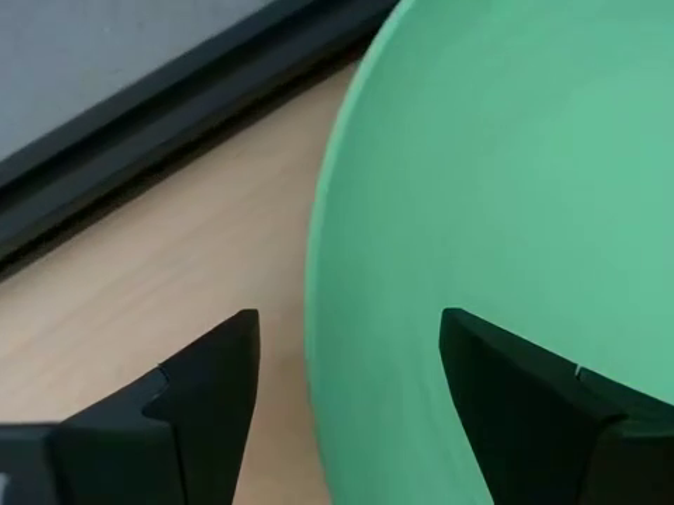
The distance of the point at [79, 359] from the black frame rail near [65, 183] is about 49 mm.
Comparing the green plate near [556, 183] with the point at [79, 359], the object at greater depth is the green plate near [556, 183].
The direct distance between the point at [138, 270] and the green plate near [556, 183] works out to 130 mm.
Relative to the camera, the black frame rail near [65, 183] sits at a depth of 115 mm.
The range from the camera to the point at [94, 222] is 128 mm.
